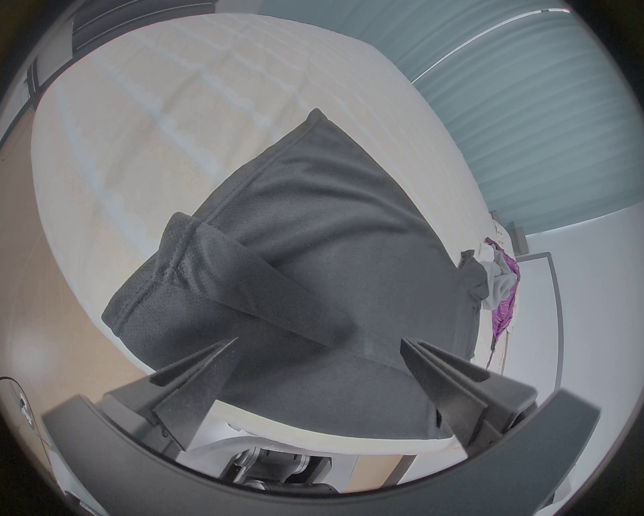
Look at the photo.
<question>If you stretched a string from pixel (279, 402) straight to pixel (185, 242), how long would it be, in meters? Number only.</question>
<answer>0.137</answer>
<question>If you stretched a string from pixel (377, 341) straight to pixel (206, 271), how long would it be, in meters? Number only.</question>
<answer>0.170</answer>
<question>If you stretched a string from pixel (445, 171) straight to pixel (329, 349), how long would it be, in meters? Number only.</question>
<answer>0.607</answer>
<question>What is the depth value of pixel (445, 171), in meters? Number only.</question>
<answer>0.446</answer>
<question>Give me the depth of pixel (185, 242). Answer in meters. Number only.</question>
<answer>0.098</answer>
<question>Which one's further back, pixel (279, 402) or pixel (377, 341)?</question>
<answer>pixel (377, 341)</answer>
